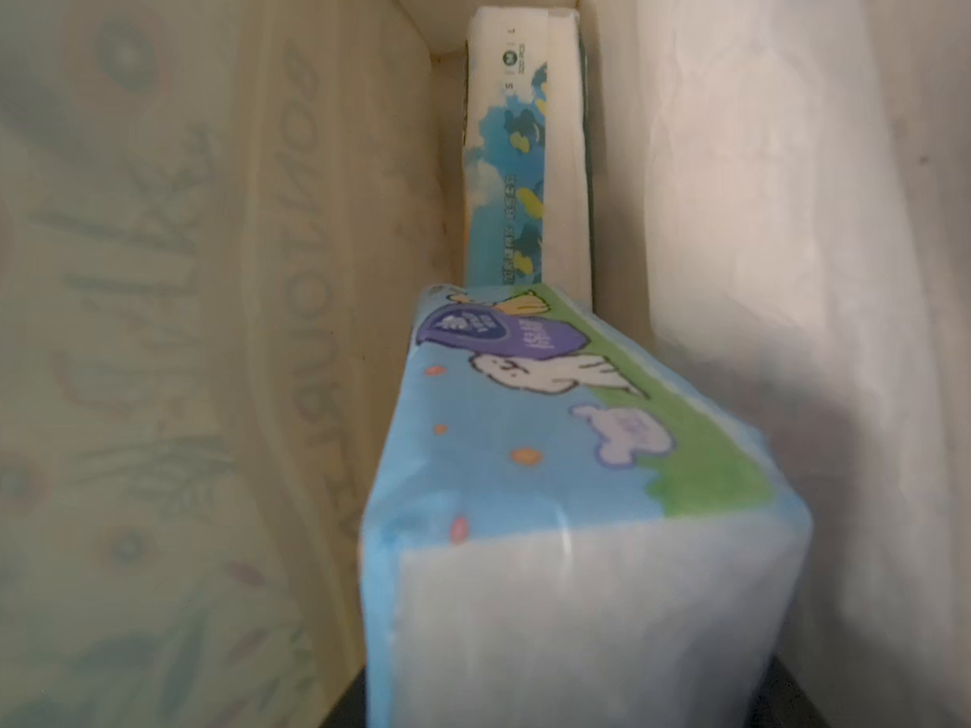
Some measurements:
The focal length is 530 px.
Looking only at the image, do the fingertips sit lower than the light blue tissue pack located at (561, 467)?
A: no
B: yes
B
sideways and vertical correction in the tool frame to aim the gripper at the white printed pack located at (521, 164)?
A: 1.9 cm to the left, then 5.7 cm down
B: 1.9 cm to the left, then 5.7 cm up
B
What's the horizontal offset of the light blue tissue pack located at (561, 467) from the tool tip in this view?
0.4 cm to the left.
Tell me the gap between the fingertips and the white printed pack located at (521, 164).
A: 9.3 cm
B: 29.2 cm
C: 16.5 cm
C
